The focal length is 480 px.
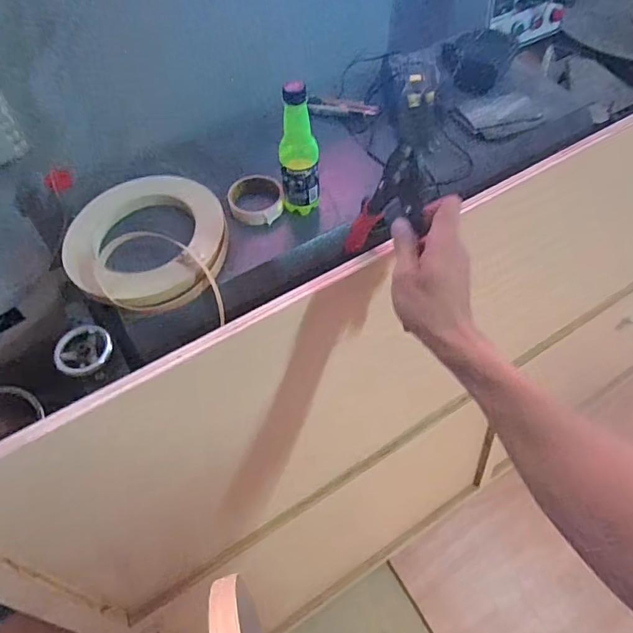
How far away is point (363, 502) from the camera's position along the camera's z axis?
1301 mm

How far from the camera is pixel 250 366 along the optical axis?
861 millimetres

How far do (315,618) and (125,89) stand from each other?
4.295ft

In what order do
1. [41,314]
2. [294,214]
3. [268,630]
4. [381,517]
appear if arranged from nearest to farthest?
[294,214] < [41,314] < [268,630] < [381,517]

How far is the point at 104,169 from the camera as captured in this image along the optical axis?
3.421 feet

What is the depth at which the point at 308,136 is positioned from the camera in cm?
65.2

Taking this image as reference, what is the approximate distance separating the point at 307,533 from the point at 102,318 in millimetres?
831

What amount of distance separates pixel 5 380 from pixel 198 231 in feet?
1.816

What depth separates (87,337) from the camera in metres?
0.633

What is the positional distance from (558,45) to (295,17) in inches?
26.91

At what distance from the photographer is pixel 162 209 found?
2.388ft

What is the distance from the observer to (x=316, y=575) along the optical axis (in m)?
1.214

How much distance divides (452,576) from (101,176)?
130.2cm

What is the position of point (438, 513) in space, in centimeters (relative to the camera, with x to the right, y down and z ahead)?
(33.0, 53.6, 129.4)

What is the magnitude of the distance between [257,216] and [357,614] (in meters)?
1.050

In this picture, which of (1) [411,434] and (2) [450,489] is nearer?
(1) [411,434]

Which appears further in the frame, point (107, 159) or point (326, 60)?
point (326, 60)

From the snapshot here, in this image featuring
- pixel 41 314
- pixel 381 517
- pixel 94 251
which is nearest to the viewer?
pixel 94 251

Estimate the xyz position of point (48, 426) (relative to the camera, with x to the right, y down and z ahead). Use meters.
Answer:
(-0.251, 0.103, 0.447)

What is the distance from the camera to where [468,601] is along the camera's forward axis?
122.1 cm

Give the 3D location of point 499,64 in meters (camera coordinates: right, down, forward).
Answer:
(0.349, -0.483, 0.912)

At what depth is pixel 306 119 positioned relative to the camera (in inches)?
25.06

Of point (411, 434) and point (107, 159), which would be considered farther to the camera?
point (107, 159)
